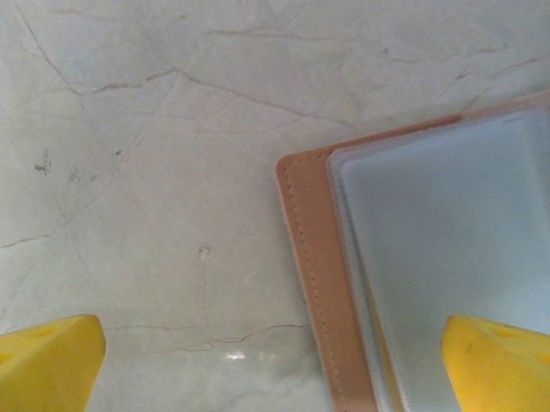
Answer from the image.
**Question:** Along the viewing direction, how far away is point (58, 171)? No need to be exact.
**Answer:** 114 millimetres

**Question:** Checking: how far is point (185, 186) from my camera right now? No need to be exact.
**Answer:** 112 millimetres

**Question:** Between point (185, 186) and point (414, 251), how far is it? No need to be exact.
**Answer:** 78 millimetres

